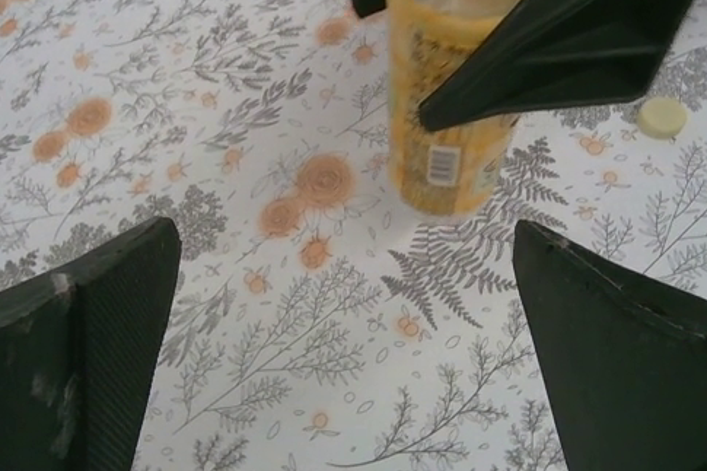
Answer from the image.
Question: Which way must the yellowish cap near 662,115 move to be centred horizontally in the photo, right or left?
Answer: left

Question: Please say whether the yellowish cap near 662,115 is narrow enough for gripper fingers that open to 4 centimetres. (yes/no)
Answer: yes

